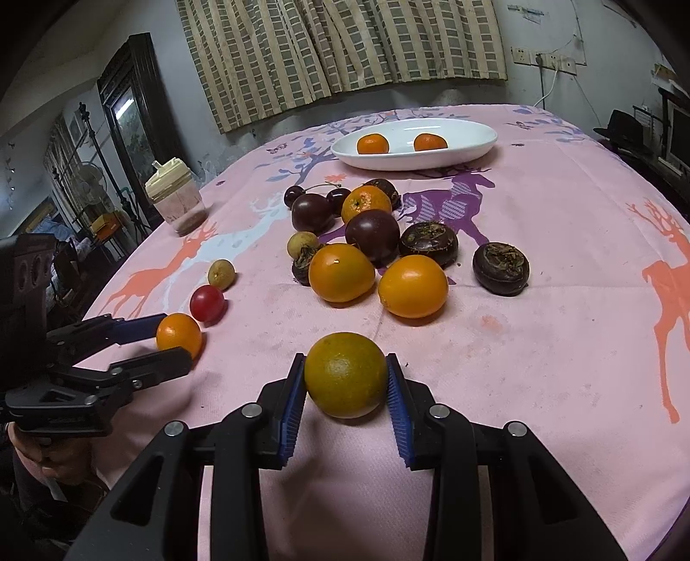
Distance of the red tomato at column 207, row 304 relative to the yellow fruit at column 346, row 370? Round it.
Best guess: 5in.
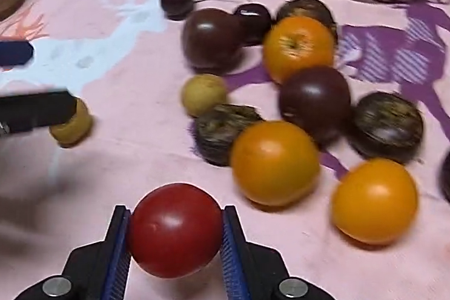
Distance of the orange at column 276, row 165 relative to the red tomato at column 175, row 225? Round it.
Best guess: 2in.
